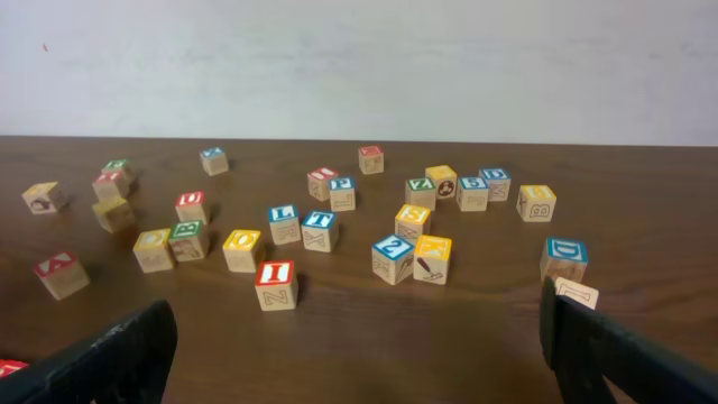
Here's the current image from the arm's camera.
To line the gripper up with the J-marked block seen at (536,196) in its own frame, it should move 19.7 cm right and 9.1 cm down.
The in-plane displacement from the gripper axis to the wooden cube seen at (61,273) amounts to 27.3 cm left and 12.8 cm down.
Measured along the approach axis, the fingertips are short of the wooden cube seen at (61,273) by 20.1 cm.
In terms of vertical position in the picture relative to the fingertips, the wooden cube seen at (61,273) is further up.
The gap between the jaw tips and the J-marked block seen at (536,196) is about 36.6 cm.
